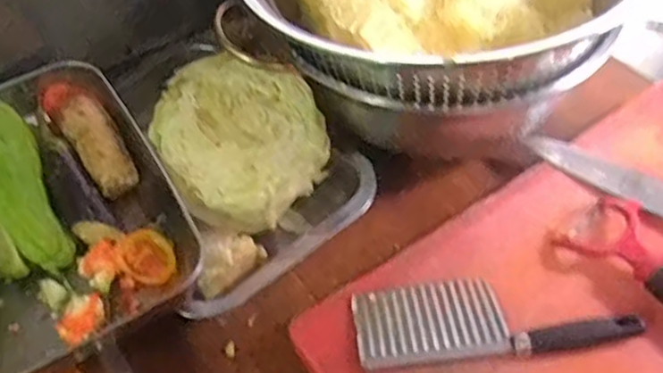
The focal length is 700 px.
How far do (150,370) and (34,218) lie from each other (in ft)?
0.46

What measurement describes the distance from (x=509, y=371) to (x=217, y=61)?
317 millimetres

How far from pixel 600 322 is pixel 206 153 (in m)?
0.30

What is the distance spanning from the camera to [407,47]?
519mm

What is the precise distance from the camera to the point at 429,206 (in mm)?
576

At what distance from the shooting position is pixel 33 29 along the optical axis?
64.1cm

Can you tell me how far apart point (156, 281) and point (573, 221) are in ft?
1.03

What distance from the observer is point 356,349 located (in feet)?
1.55

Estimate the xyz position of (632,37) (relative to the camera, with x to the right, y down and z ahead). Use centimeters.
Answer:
(38.1, -19.0, 88.9)

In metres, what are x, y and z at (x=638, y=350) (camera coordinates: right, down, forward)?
(0.206, 0.110, 0.471)

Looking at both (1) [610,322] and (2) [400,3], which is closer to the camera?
(1) [610,322]

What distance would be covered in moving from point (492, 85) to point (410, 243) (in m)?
0.14

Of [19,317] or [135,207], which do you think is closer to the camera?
[19,317]

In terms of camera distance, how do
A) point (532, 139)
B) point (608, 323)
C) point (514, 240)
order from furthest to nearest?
point (532, 139)
point (514, 240)
point (608, 323)

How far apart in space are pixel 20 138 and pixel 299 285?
0.24 metres

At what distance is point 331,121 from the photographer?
56.2 centimetres

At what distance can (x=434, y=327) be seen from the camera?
18.99 inches

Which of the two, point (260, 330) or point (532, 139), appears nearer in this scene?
point (260, 330)

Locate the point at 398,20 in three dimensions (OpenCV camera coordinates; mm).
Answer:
(50, -125, 531)

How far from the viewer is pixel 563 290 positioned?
511mm

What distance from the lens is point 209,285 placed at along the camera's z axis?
521 mm

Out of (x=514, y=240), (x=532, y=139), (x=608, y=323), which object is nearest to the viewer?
(x=608, y=323)

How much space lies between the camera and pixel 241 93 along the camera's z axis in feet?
1.76
